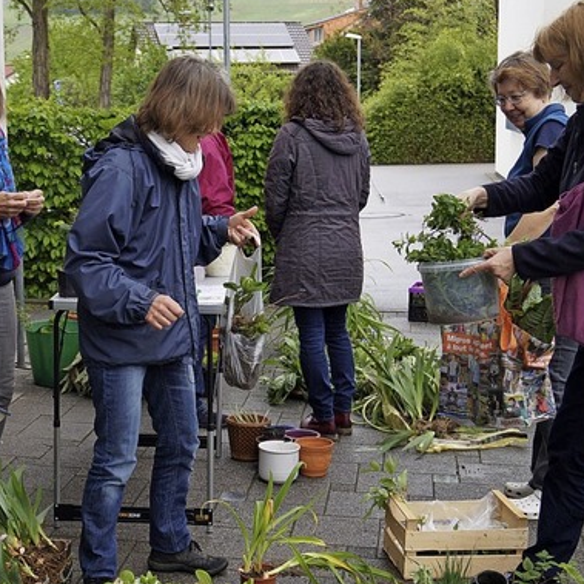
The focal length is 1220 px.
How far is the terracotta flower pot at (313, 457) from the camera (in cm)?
568.0
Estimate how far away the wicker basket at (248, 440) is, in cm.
592.2
